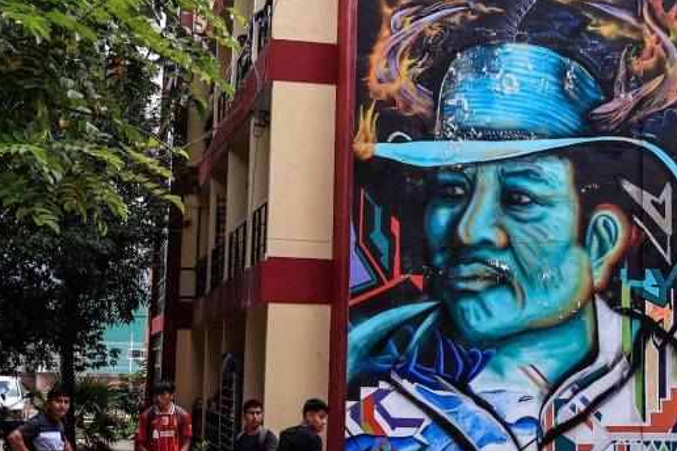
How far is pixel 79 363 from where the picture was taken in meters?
22.0

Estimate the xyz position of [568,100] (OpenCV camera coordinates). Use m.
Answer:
(2.93, -1.60, 14.23)

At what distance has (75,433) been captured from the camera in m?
25.5

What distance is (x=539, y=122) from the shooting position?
556 inches

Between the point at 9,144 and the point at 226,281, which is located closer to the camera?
the point at 9,144

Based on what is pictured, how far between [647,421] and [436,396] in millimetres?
2778

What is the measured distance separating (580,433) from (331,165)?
4.56 m

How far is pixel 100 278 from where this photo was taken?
57.1 feet

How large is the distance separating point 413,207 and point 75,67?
712 centimetres

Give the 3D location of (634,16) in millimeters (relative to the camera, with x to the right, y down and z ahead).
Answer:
(3875, -2741, 14587)

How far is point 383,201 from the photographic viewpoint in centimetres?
1370

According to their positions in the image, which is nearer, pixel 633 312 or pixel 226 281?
pixel 633 312

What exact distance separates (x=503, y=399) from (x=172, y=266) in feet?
41.2

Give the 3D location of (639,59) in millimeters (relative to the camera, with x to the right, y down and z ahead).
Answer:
(3930, -2166, 14538)

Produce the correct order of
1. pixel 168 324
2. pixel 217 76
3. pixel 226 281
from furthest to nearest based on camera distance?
1. pixel 168 324
2. pixel 226 281
3. pixel 217 76

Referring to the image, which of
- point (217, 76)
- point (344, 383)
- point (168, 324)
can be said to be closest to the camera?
point (217, 76)

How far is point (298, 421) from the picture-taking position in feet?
45.3

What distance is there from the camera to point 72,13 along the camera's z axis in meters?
6.85

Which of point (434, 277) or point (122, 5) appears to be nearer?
point (122, 5)

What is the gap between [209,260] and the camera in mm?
20682

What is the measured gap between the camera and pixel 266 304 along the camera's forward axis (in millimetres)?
14131

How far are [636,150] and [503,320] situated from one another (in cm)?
288

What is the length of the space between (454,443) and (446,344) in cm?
119
